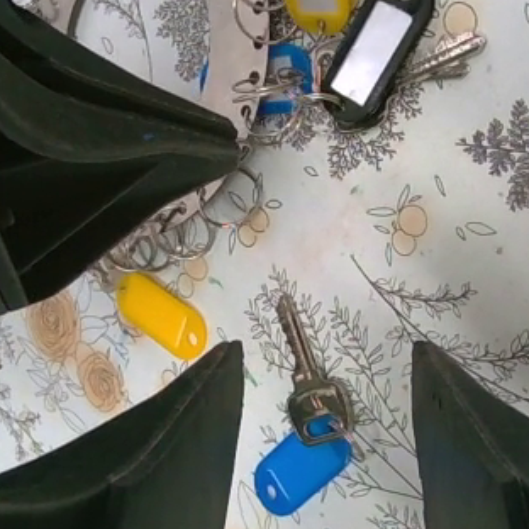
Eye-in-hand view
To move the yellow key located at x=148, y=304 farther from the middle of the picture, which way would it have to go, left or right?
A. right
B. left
B

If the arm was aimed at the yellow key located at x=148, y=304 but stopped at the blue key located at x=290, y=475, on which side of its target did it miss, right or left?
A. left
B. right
B

